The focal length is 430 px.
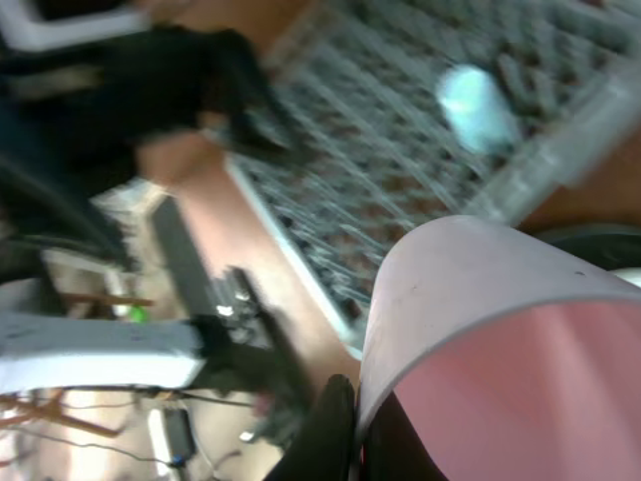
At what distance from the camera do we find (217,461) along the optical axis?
5.544ft

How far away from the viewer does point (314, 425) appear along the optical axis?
0.07m

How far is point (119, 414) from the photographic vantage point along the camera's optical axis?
2083mm

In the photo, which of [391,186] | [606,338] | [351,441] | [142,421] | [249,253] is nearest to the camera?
[351,441]

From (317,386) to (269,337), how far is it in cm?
10.9

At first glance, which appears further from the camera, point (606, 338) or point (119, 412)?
point (119, 412)

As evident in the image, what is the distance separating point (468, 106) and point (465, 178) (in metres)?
0.10

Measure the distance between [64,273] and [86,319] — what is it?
7.821 feet

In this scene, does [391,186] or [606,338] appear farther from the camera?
[391,186]

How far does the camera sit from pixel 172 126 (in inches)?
9.65

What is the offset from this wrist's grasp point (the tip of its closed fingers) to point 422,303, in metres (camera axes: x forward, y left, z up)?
(-0.004, -0.014, 0.021)

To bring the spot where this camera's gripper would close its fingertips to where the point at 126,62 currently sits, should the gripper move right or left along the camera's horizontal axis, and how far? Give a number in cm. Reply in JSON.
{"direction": "left", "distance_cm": 9.8}

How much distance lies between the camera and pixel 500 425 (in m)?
0.12

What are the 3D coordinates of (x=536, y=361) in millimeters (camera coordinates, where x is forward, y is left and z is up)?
(126, -65, -37)

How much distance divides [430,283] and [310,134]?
67.3 cm

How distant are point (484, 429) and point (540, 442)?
0.02 m

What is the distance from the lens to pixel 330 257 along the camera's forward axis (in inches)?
24.98

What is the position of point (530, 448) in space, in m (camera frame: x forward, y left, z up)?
(0.120, -0.061, -0.060)

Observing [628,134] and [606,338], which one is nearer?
[606,338]

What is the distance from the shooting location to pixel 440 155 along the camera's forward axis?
22.78 inches

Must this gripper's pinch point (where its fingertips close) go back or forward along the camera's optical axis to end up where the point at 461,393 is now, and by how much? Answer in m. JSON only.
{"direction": "forward", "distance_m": 0.033}

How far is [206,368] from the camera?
20.07 inches

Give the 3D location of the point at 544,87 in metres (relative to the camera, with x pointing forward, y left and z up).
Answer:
(0.520, -0.282, 0.193)

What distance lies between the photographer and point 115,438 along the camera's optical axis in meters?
2.04

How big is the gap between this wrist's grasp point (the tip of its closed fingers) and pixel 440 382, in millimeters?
44

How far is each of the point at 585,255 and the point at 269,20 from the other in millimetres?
700

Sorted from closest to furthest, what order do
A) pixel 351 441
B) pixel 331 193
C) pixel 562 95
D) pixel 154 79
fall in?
pixel 351 441 < pixel 154 79 < pixel 562 95 < pixel 331 193
